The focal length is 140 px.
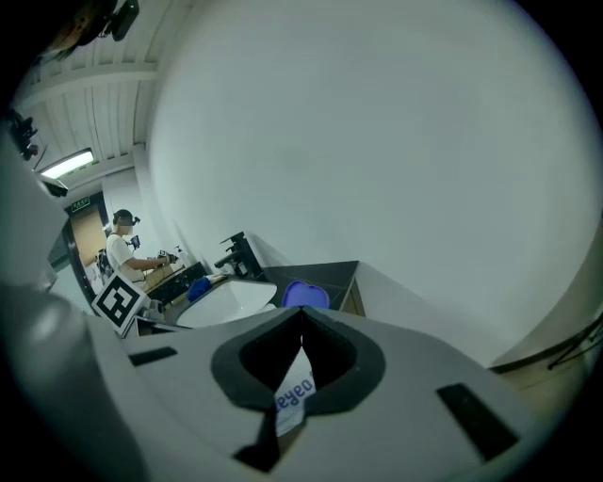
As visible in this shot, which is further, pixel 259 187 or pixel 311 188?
pixel 259 187

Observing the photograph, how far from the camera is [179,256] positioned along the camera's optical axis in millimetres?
1008

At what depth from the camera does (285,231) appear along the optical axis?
0.454 meters

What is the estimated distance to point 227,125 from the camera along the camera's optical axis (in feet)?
1.275

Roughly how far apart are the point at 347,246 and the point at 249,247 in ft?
1.352

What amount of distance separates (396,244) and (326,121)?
308mm

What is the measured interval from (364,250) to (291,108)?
392 millimetres

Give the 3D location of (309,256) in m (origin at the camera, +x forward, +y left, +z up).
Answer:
(0.441, -0.023, -0.054)

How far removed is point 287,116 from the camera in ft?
0.934

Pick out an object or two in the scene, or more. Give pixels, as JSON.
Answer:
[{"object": "pack", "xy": [294, 391]}, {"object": "lid", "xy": [302, 294]}]

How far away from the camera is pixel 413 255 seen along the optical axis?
26.8cm

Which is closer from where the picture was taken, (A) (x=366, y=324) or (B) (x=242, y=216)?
(A) (x=366, y=324)

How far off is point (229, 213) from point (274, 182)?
0.311 metres

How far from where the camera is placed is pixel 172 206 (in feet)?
3.387

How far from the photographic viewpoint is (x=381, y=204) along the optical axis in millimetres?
270

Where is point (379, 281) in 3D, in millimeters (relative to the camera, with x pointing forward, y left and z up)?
(339, -203, -112)

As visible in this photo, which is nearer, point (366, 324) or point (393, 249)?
point (366, 324)

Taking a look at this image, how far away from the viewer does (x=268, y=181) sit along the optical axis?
404 millimetres
